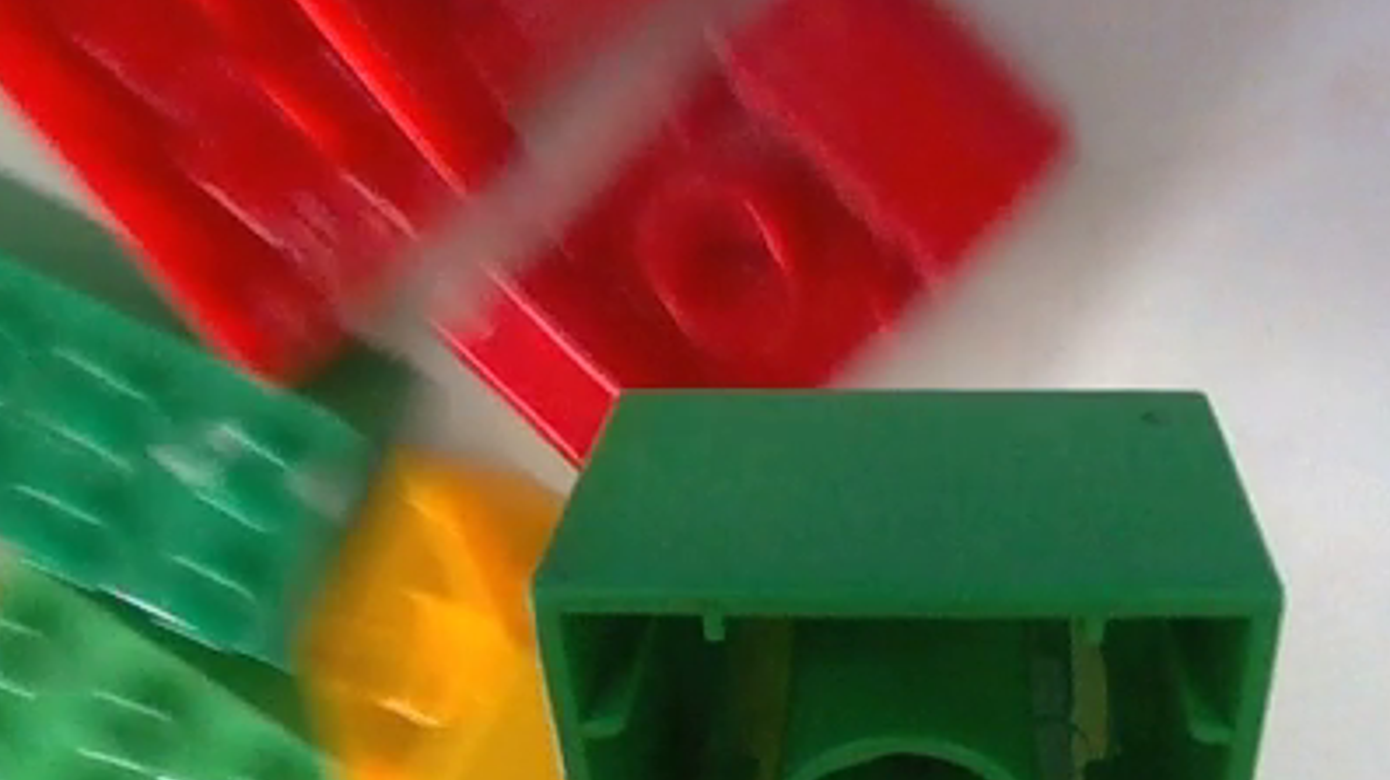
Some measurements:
Suppose a coordinate system puts the red lego @ (835,162) at a higher x than the small green brick @ (155,753). Toward which image side, right or left, does x increase?
[A] right [B] left
Answer: A
Which way, left or right in the camera's view, would the red lego @ (835,162) move if kicked on the side turned toward the small green brick @ (155,753)?
[A] right [B] left
Answer: A
If pixels are streamed from the bottom row upward, does the small green brick @ (155,753) arrive after the red lego @ (835,162)?
[A] no [B] yes
Answer: A
